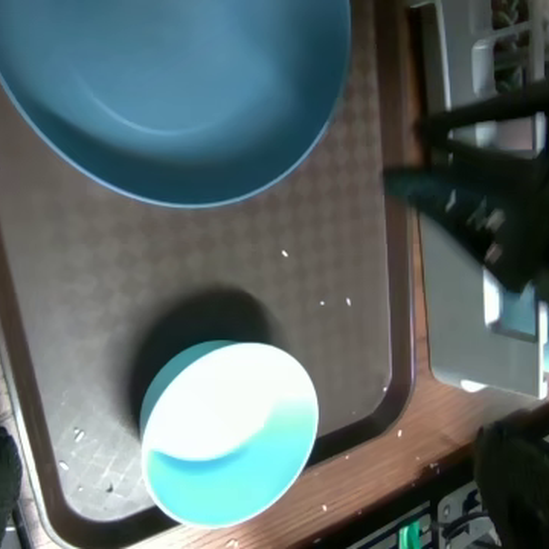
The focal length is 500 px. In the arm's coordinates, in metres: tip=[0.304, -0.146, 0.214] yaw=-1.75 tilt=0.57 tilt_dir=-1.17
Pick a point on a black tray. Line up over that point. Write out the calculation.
Black tray: at (112, 273)
Where the gripper would land: (62, 280)
Error right in the image ≈ 0.029 m
Error up in the image ≈ 0.002 m
Image right, in the arm's axes = (cos(yaw), sin(yaw)) = (cos(-1.75), sin(-1.75)) = (-0.178, -0.984)
Image up, in the arm's axes = (-sin(yaw), cos(yaw)) = (0.984, -0.178)
Move = error right * image right + error up * image up = 0.029 * (-0.178, -0.984) + 0.002 * (0.984, -0.178) = (-0.003, -0.029) m
Target = tip + move = (0.304, -0.146) + (-0.003, -0.029) = (0.301, -0.175) m
Length of the move = sqrt((-0.003)^2 + (-0.029)^2) = 0.029 m
Already lined up (within 0.02 m)? 0.029 >= 0.02, so no
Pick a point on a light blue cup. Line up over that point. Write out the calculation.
Light blue cup: at (217, 485)
Where the gripper would land: (62, 280)
Error right in the image ≈ 0.089 m
Error up in the image ≈ -0.143 m
Image right, in the arm's axes = (cos(yaw), sin(yaw)) = (cos(-1.75), sin(-1.75)) = (-0.178, -0.984)
Image up, in the arm's axes = (-sin(yaw), cos(yaw)) = (0.984, -0.178)
Move = error right * image right + error up * image up = 0.089 * (-0.178, -0.984) + (-0.143) * (0.984, -0.178) = (-0.157, -0.062) m
Target = tip + move = (0.304, -0.146) + (-0.157, -0.062) = (0.147, -0.208) m
Length of the move = sqrt((-0.157)^2 + (-0.062)^2) = 0.169 m
Already lined up (within 0.02 m)? 0.169 >= 0.02, so no
